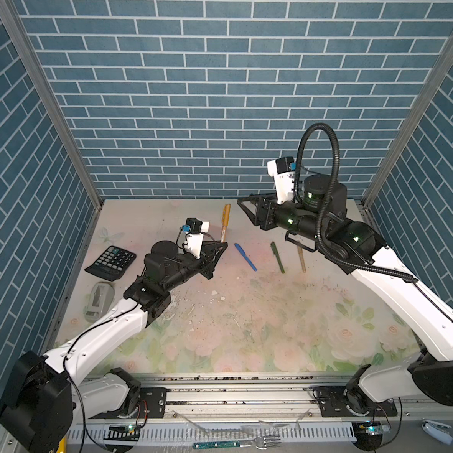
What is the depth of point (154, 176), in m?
1.170
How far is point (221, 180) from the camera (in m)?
1.184
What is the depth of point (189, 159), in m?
1.101
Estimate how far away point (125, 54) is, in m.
0.821
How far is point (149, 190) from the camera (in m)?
1.230
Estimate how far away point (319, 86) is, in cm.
89.2
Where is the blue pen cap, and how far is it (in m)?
(239, 248), 1.078 m
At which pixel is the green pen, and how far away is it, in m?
(274, 248), 1.073 m
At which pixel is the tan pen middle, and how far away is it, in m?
(299, 246), 0.550 m
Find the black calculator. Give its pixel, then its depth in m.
(112, 264), 1.007 m
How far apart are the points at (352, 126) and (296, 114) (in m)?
0.213
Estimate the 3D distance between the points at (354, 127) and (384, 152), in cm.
18.6
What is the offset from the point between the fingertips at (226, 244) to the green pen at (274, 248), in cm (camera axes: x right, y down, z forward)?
18.8, 3.5, 32.6
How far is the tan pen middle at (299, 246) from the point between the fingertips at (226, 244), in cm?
24.2
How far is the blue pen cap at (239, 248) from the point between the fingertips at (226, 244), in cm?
33.7
